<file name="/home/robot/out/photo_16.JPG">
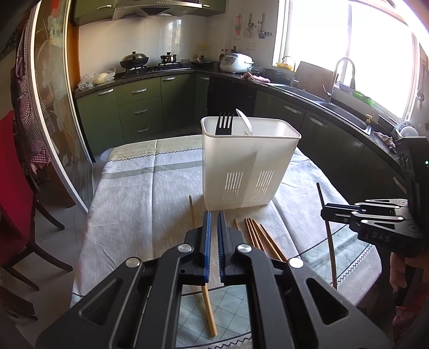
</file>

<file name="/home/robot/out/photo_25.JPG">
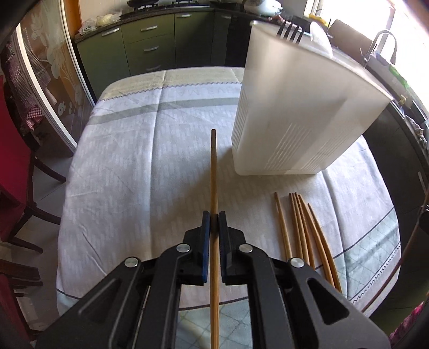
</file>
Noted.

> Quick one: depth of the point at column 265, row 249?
roughly 6 inches
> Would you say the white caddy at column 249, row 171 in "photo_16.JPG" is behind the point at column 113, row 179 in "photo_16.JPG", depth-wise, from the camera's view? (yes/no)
no
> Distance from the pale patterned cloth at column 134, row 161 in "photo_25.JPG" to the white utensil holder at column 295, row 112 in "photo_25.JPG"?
roughly 7 inches
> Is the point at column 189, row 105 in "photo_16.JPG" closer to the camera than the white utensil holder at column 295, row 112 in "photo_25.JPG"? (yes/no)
no
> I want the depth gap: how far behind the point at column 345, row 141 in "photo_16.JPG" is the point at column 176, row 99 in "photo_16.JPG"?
roughly 39 inches
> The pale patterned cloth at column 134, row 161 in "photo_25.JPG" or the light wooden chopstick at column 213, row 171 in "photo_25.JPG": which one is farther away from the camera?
the pale patterned cloth
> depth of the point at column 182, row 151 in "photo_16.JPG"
roughly 17 inches
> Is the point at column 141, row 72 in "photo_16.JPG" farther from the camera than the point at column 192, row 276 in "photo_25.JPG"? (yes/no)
yes
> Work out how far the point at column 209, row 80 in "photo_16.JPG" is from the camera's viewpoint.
roughly 55 inches
